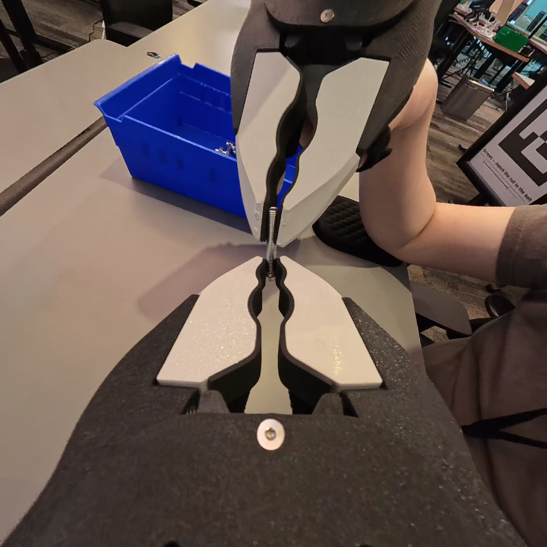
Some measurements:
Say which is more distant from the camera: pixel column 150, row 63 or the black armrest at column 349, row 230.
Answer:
pixel column 150, row 63
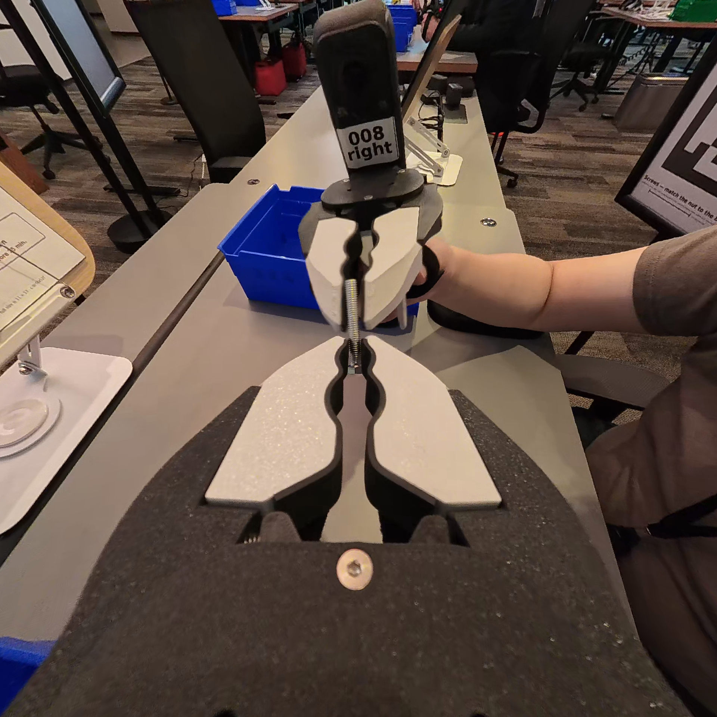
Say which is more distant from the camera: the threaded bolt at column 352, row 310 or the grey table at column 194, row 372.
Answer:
the grey table
